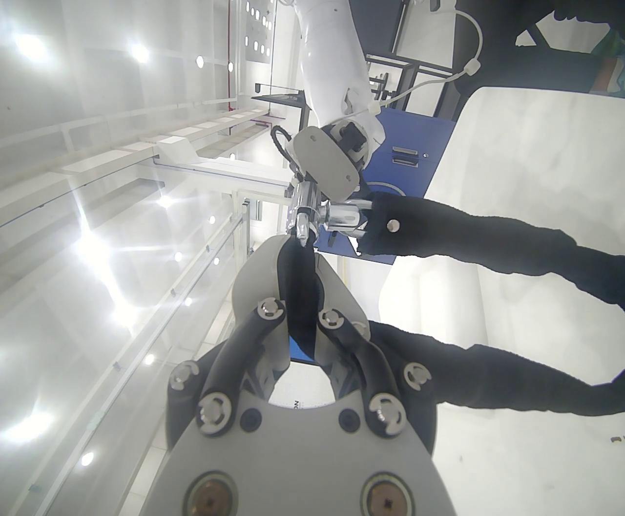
> Compute the depth of the point at (351, 352) in camera coordinates. (Unit: m) Leave out the unit.
0.07
> Quick one: depth of the point at (54, 406), in m? Leave out the unit.
2.49
> Find which of the point at (233, 212) and the point at (111, 50) lies farther from the camera.
point at (233, 212)
> When you look at this photo, can you tell me which of the two, the point at (351, 340) or the point at (104, 440), is positioned farther away from the camera that took it?
point at (104, 440)
> the depth at the point at (110, 262), in m? Leave out the unit.
2.79
> Find the distance between the point at (233, 212) and the point at (111, 50). (Unit: m) Leave out the unit.
2.79
